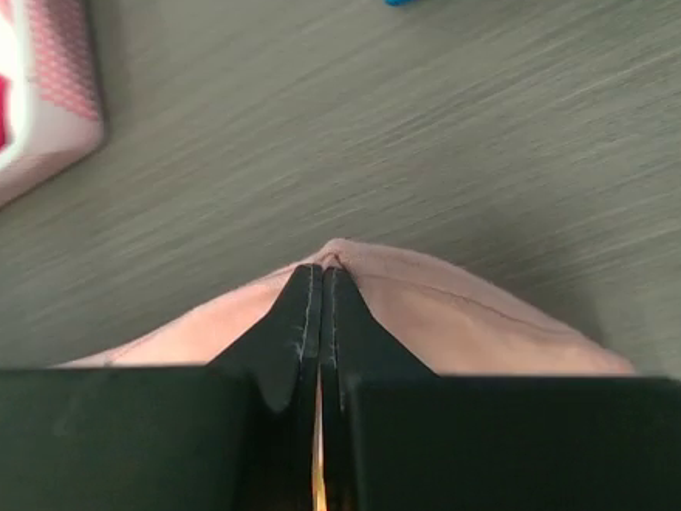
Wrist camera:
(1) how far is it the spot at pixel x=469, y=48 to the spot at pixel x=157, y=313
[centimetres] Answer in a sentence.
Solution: The distance is about 31.5 cm.
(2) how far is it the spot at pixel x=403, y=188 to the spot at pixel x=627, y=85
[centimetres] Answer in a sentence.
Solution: The distance is about 14.2 cm.
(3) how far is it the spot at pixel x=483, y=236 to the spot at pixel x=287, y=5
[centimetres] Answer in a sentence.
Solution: The distance is about 22.8 cm.
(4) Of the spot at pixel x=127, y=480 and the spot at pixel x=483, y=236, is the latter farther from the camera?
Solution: Yes.
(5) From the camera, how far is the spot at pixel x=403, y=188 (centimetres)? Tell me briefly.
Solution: Roughly 39.0 cm from the viewpoint.
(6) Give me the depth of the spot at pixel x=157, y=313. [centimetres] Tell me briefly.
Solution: Estimated at 49.5 cm.
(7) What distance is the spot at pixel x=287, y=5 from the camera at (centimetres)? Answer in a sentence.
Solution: The spot at pixel x=287, y=5 sits about 44.0 cm away.
